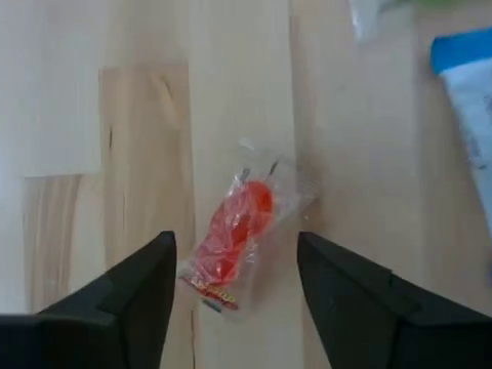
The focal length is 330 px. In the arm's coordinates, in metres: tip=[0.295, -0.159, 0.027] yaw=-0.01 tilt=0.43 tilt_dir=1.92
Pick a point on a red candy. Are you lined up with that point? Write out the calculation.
Red candy: at (234, 235)
Where the gripper would land: (243, 237)
Error right in the image: about -0.004 m
Error up in the image: about 0.001 m
Image right, in the arm's axes = (cos(yaw), sin(yaw)) = (cos(-0.01), sin(-0.01)) = (1.000, -0.010)
Image up, in the arm's axes = (-sin(yaw), cos(yaw)) = (0.010, 1.000)
Move = error right * image right + error up * image up = -0.004 * (1.000, -0.010) + 0.001 * (0.010, 1.000) = (-0.004, 0.001) m
New position = tip + move = (0.295, -0.159) + (-0.004, 0.001) = (0.291, -0.158) m
Length of the move = sqrt((-0.004)^2 + 0.001^2) = 0.004 m
Lined up (within 0.02 m)? 0.004 < 0.02, so yes
